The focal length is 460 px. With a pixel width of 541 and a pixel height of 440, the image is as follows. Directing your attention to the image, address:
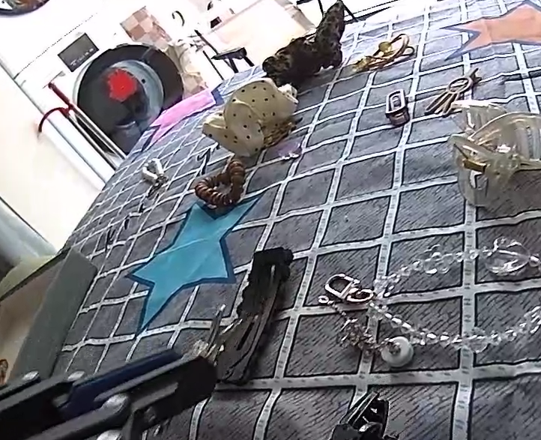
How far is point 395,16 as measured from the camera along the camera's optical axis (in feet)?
1.736

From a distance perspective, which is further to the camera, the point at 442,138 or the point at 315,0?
the point at 315,0

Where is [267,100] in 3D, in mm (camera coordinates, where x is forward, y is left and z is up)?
(394, 6, 104)

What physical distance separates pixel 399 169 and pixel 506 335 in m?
0.135

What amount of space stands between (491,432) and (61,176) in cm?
141.8

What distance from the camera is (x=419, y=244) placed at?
21.2 centimetres

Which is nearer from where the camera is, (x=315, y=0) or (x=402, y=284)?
(x=402, y=284)

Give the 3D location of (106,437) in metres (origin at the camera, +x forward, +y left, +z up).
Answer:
(0.116, 0.050, -0.057)

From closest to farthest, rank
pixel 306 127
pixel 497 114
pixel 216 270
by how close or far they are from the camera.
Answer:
pixel 497 114, pixel 216 270, pixel 306 127

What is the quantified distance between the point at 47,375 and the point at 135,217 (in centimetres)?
18.2

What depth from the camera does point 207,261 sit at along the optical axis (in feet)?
1.015

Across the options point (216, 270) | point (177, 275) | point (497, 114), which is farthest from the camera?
point (177, 275)

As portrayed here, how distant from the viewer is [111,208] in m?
0.554

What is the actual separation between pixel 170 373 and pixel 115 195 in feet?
1.507

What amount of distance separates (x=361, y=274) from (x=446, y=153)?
92 mm

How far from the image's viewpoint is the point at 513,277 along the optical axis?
169 mm

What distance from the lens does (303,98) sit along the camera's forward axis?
1.455 ft

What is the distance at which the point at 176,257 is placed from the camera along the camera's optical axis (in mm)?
347

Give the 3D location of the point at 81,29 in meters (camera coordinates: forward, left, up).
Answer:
(1.782, 0.847, 0.866)

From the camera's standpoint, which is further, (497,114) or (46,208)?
(46,208)

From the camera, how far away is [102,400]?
15.1 cm

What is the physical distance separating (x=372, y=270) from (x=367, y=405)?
98 millimetres

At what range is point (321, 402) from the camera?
17.7 centimetres
